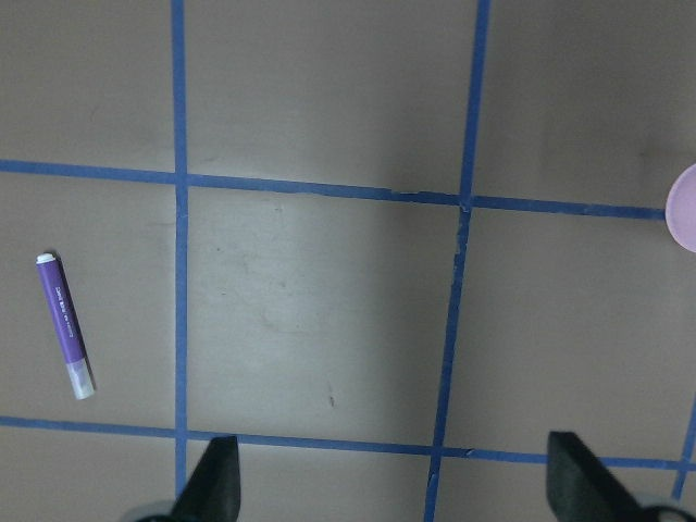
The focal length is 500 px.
Q1. what is distance of the spot at (138, 499) to the camera
I need it in cm.
A1. About 49.0 cm.

Q2. I want to know how far the spot at (305, 95) is from the camera. I need it in cm.
A2. About 40.9 cm.

Q3. How far does the camera sit from the spot at (648, 85)? I need it in cm.
A3. About 40.9 cm.

Q4. depth from camera for the spot at (342, 123)
I need it in cm.
A4. About 41.4 cm.

Q5. If I drew a straight line from the spot at (138, 499) to the spot at (648, 85), how long would it be? I need it in cm.
A5. About 59.1 cm.

